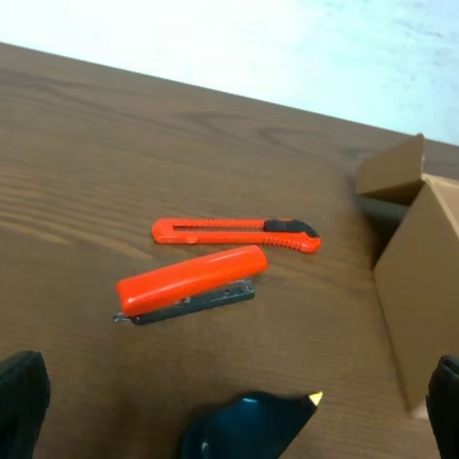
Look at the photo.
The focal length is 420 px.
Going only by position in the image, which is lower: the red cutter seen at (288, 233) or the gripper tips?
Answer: the gripper tips
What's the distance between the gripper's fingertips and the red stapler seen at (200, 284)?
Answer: roughly 17.8 cm
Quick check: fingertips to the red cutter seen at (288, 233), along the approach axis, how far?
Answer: roughly 25.3 cm
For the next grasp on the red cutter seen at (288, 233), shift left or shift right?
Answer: right
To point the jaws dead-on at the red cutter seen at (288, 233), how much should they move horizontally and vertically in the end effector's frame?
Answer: 4.5 cm to the right and 9.0 cm down
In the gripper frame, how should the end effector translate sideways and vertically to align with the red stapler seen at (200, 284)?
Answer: 2.3 cm to the left and 8.0 cm down
